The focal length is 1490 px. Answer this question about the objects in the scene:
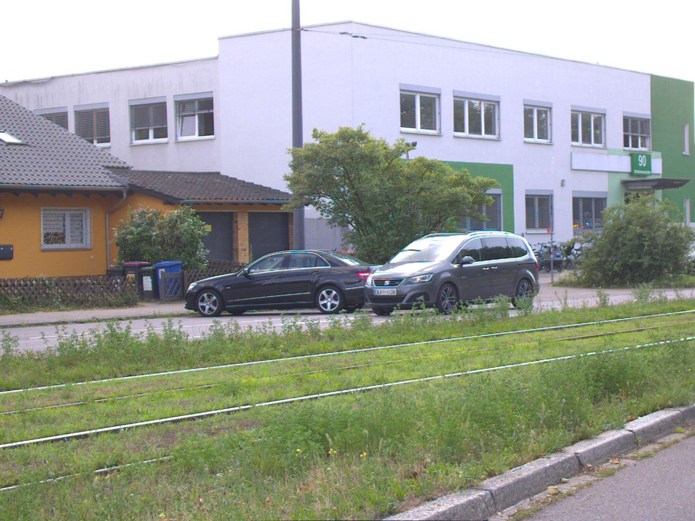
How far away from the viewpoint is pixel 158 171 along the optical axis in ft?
164

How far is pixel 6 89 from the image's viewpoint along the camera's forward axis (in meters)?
53.9

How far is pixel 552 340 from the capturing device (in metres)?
20.9

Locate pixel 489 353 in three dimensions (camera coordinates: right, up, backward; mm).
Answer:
(1774, -1151, -18582)

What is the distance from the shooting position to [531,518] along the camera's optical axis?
762cm

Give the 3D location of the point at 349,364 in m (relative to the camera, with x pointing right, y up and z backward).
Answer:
(0.03, -1.18, -16.98)

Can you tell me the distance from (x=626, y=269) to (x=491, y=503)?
40941 mm

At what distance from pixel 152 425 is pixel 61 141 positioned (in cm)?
3862

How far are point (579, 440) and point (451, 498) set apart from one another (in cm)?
190

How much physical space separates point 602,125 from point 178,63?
20.4 metres

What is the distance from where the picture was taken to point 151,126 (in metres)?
59.9

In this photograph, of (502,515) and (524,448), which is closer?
(502,515)

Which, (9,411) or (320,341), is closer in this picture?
(9,411)

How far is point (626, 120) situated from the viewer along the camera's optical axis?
6898 cm

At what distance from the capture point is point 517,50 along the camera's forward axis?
6130 centimetres

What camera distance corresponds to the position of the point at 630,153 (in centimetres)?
6914

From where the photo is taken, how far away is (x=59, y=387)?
15.0m

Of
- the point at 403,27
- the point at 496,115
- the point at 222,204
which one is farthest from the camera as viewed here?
the point at 496,115

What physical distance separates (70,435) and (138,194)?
3574 centimetres

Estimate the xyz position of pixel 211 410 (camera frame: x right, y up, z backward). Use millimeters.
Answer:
(-1176, -1292, -12918)

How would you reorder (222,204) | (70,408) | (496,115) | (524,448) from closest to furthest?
(524,448)
(70,408)
(222,204)
(496,115)

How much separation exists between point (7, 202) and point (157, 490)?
3702 cm

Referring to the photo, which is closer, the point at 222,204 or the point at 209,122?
the point at 222,204
